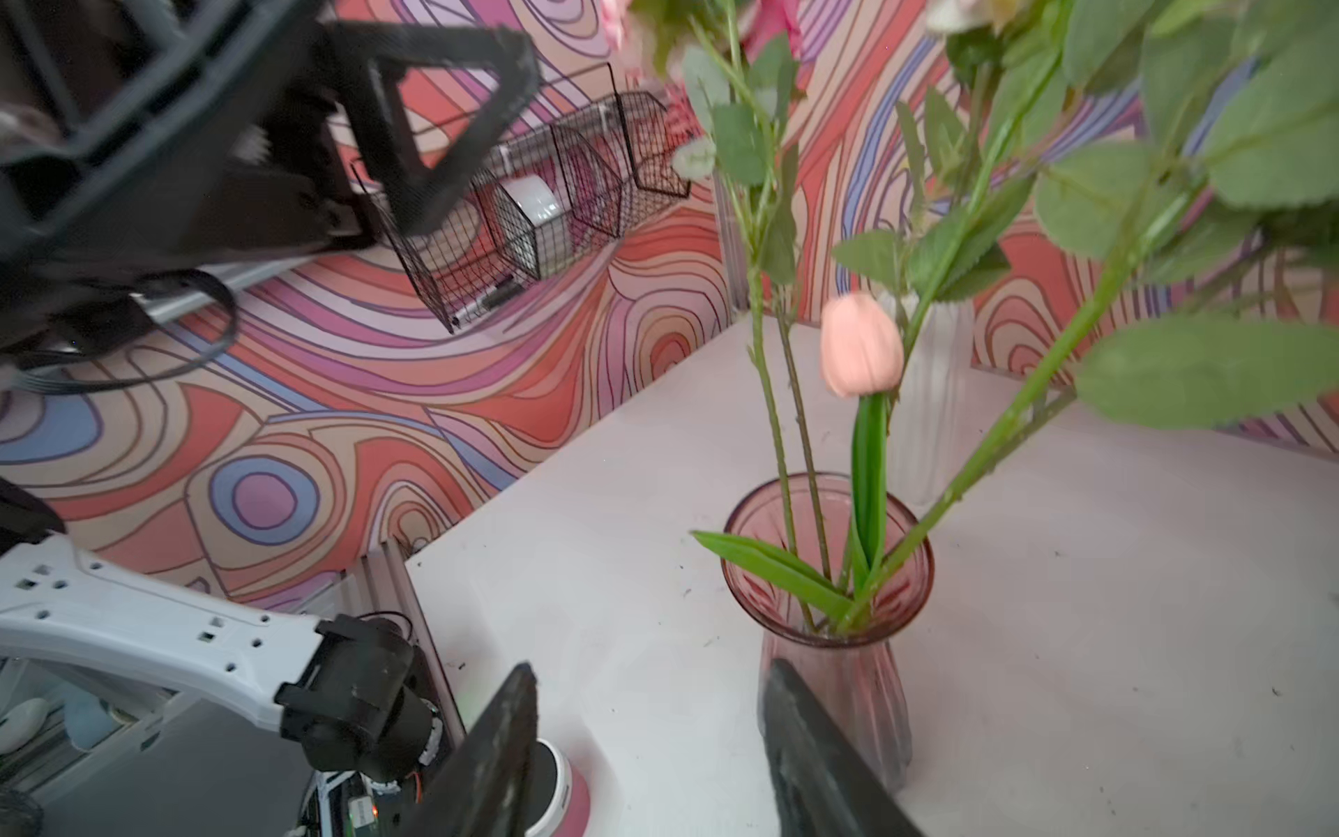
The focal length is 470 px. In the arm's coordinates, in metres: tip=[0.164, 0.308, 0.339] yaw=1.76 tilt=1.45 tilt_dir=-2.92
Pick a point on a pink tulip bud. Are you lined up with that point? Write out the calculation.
Pink tulip bud: at (862, 341)
Spot straight below the gripper: below the picture
Offset right in the picture ≈ 0.095 m
Offset up in the picture ≈ 0.130 m
Picture right, in the arm's axes = (cos(yaw), sin(yaw)) = (cos(1.76), sin(1.76)) = (-0.188, 0.982)
Picture up, in the arm's axes = (-sin(yaw), cos(yaw)) = (-0.982, -0.188)
Move = offset right · picture right + offset up · picture up = 0.095 · (-0.188, 0.982) + 0.130 · (-0.982, -0.188) = (-0.146, 0.069) m
New position = tip + move = (0.164, 0.308) + (-0.146, 0.069) = (0.018, 0.377) m
Distance to move = √((-0.146)² + 0.069²) = 0.161 m
Lined up (within 0.02 m)? 0.161 ≥ 0.02, so no
